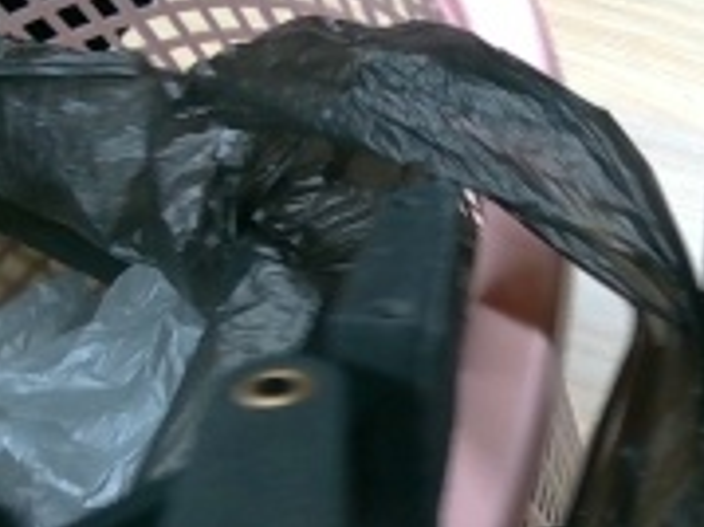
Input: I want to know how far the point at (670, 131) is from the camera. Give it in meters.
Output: Around 0.403 m.
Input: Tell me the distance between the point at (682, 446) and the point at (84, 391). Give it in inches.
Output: I'd say 6.4 in.
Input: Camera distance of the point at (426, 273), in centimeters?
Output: Roughly 7.8 cm.
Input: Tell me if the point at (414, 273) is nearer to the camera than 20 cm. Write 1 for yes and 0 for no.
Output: 1
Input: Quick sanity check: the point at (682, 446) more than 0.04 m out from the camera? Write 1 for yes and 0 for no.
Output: 1
